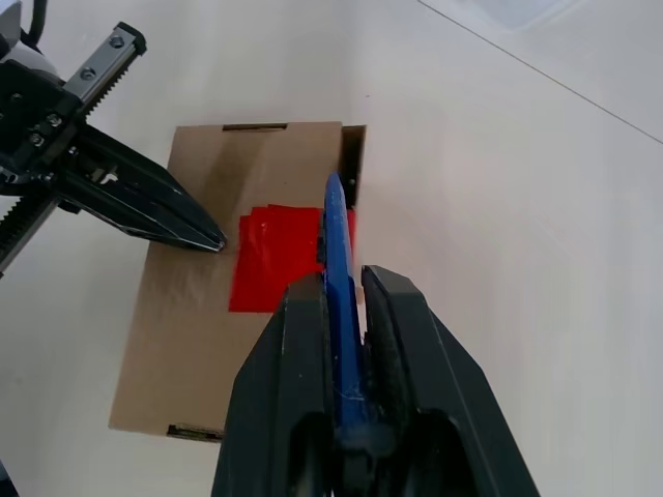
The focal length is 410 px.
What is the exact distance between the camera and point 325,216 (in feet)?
0.36

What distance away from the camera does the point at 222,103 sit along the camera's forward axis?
291 millimetres

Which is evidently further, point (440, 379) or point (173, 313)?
point (173, 313)

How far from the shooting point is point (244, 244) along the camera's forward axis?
172mm

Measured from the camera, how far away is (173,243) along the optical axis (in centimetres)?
17.4

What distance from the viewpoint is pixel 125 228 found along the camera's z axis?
0.561 feet

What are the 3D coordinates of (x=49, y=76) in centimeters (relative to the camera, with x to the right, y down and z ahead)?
(-11.2, -6.8, 16.7)

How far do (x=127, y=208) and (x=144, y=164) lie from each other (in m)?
0.02

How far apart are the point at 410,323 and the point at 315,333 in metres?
0.02

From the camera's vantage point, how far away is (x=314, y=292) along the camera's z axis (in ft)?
0.27

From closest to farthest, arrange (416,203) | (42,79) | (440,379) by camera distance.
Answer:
(440,379)
(42,79)
(416,203)

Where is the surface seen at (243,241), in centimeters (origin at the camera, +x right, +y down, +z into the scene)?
(-3.4, -0.1, 17.2)

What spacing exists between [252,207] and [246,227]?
1.0 cm

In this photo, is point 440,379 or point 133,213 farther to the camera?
point 133,213

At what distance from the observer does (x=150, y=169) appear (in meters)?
0.17

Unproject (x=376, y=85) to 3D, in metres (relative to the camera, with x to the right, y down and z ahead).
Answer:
(0.035, -0.108, 0.280)

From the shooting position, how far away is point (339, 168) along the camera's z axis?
0.593ft

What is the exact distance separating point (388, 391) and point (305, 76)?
0.27 metres

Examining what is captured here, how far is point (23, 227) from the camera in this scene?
6.59 inches

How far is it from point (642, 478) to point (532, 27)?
10.67 inches

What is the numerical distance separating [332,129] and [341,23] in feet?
0.52

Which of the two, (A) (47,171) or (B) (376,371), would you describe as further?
(A) (47,171)

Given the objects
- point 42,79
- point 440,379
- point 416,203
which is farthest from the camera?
point 416,203
